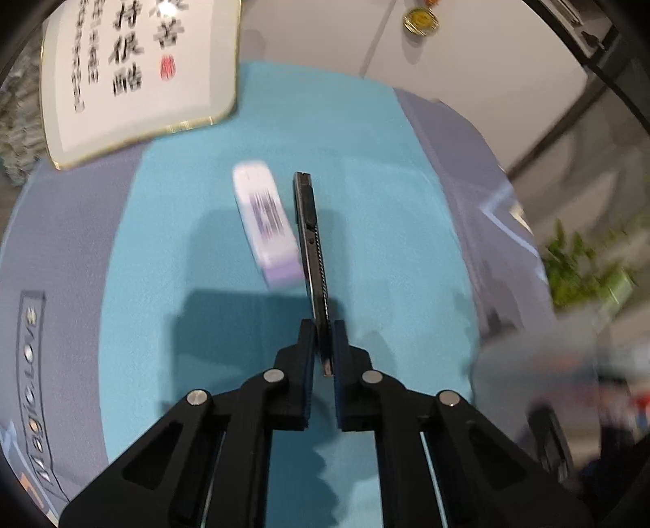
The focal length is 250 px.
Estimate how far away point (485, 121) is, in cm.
45.0
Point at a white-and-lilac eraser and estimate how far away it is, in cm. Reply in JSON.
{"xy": [266, 228], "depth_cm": 12.7}
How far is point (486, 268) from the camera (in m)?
0.180
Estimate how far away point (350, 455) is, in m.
0.105
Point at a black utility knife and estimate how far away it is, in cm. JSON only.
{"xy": [311, 248], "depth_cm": 13.1}
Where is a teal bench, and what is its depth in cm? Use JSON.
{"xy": [386, 211], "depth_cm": 17.2}
